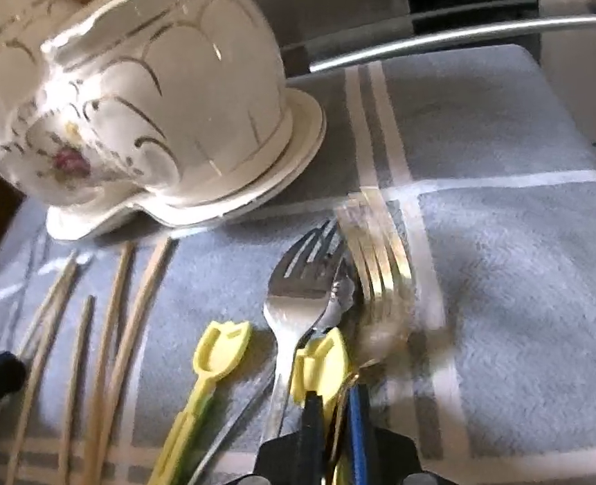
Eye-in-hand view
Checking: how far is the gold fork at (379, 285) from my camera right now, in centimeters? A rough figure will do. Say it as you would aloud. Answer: fifteen centimetres
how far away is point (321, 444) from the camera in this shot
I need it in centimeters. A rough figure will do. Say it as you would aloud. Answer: nine centimetres
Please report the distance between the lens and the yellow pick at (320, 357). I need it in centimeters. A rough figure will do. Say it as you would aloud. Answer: fourteen centimetres
